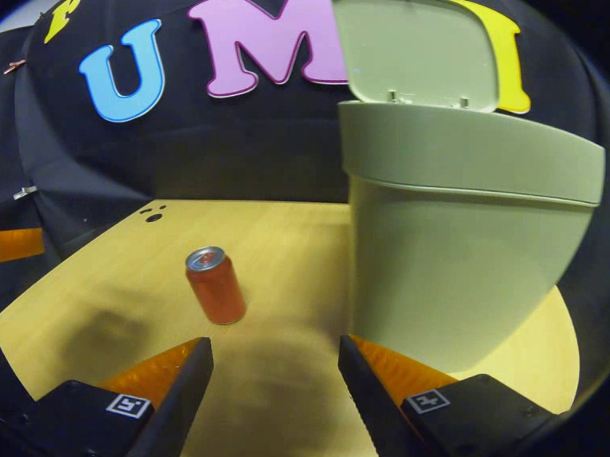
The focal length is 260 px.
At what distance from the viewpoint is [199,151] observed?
58.7 cm

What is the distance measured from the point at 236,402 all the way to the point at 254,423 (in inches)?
1.42

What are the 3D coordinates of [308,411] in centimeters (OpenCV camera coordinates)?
(1.2, 20.7, 19.6)

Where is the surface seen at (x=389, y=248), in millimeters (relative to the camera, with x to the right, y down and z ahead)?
(47, 12, 137)

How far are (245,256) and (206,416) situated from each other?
13.19 inches

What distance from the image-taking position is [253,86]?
1.420 ft

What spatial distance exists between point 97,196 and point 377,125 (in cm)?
100.3

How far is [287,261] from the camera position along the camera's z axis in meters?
0.45

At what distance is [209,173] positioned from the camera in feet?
2.12

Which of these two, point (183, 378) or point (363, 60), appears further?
point (363, 60)

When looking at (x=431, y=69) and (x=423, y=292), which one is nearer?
(x=423, y=292)

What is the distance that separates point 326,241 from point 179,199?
567 mm

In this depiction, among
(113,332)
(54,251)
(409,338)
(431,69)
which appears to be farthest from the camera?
(54,251)

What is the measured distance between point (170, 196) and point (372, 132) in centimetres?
83.5

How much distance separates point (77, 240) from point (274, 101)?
38.12 inches

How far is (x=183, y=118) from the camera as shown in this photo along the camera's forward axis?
0.51m

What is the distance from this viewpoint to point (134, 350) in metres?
0.26

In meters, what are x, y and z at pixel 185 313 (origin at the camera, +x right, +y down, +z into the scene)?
(-0.177, 0.147, 0.337)

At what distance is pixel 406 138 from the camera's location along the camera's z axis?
0.10 metres

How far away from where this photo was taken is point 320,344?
279 mm

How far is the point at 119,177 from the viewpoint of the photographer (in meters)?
0.69

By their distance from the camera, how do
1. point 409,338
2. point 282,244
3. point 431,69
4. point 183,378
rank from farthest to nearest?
point 282,244 > point 431,69 > point 409,338 > point 183,378

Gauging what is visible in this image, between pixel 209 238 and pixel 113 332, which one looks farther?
pixel 209 238
